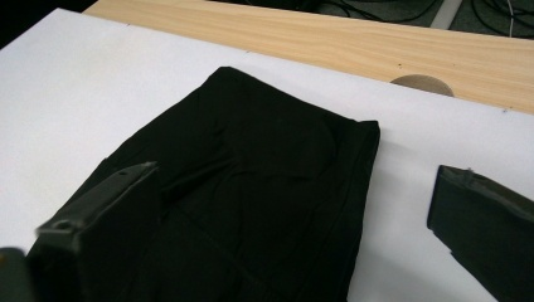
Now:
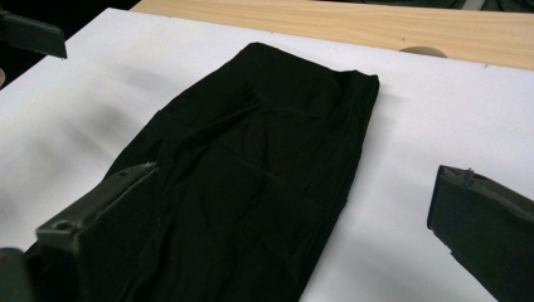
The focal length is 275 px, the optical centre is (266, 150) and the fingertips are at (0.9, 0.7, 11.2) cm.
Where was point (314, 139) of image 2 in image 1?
[303, 211]
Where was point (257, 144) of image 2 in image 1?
[230, 216]
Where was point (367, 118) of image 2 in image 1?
[367, 183]
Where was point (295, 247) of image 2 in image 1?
out of view
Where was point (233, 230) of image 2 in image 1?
out of view
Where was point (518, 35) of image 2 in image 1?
[529, 67]
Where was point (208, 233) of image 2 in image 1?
out of view
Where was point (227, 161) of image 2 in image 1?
[191, 238]
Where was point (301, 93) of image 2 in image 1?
[285, 141]
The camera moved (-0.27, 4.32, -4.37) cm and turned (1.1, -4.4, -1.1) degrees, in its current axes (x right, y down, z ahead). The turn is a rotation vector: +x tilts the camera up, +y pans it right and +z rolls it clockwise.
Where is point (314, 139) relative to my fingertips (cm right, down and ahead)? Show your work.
In image 1: (303, 211)
Lens distortion: small
Corrected for the turn = (303, 211) rotated by (-1.1, 4.4, 1.1) degrees = (324, 218)
Parallax in y = 218 − 139 = 79 px
Pixels from centre = 218 − 150 = 68 px
Depth = (focal length × move down − pixels from centre × move ahead) ÷ parallax = (275 × 4.32 − 68 × (-4.37)) ÷ 79 = (1188 − (-297.16)) ÷ 79 = 1485.16 ÷ 79 = 18.8 cm
Right of the camera = (x − centre x) × depth ÷ focal length = (314 − 266) × 18.8 ÷ 275 = 3.3 cm
Down from the camera = (y − centre y) × depth ÷ focal length = (139 − 150) × 18.8 ÷ 275 = -0.8 cm
From the fingertips = (right, down, depth) − fingertips = (3.3, -0.8, 18.8) − (0.9, 0.7, 11.2) = (2.4, -1.5, 7.6) cm
Is that point where the fingertips would close? no
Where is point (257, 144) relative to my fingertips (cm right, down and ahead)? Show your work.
In image 1: (230, 216)
Lens distortion: small
Corrected for the turn = (230, 216) rotated by (-1.1, 4.4, 1.1) degrees = (250, 221)
Parallax in y = 221 − 144 = 77 px
Pixels from centre = 221 − 150 = 71 px
Depth = (focal length × move down − pixels from centre × move ahead) ÷ parallax = (275 × 4.32 − 71 × (-4.37)) ÷ 77 = (1188 − (-310.27)) ÷ 77 = 1498.27 ÷ 77 = 19.5 cm
Right of the camera = (x − centre x) × depth ÷ focal length = (257 − 266) × 19.5 ÷ 275 = -0.6 cm
Down from the camera = (y − centre y) × depth ÷ focal length = (144 − 150) × 19.5 ÷ 275 = -0.4 cm
From the fingertips = (right, down, depth) − fingertips = (-0.6, -0.4, 19.5) − (0.9, 0.7, 11.2) = (-1.5, -1.1, 8.3) cm
Is that point where the fingertips would close? no
